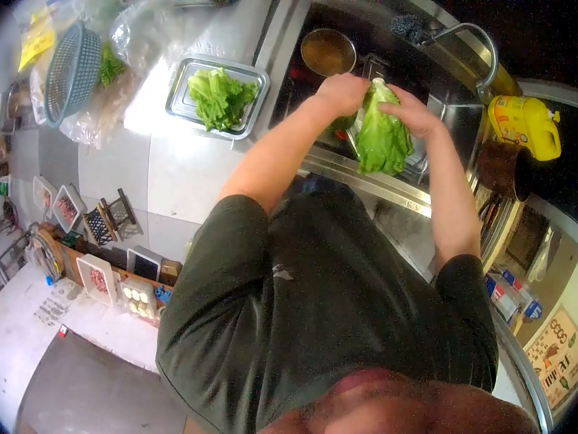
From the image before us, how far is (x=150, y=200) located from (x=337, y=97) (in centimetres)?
146.0

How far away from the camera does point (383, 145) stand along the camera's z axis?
1.232ft

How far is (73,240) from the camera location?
118.1 cm

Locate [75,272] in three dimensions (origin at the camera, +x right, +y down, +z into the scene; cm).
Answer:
(-182.8, 45.5, 119.9)

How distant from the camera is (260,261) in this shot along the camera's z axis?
235 millimetres

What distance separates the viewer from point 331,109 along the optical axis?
33.9cm

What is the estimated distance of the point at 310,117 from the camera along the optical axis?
1.059 feet

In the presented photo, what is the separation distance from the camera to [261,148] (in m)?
0.31

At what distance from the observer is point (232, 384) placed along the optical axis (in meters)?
0.14

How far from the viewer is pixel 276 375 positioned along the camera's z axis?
0.484 feet

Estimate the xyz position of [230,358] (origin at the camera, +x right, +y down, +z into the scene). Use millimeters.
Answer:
(-47, 116, 151)

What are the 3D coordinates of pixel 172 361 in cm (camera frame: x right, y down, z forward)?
(-10.1, 12.6, 14.5)

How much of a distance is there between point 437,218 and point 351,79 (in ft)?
0.96

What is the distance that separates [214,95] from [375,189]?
47.0 centimetres

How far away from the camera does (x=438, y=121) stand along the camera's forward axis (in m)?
0.29
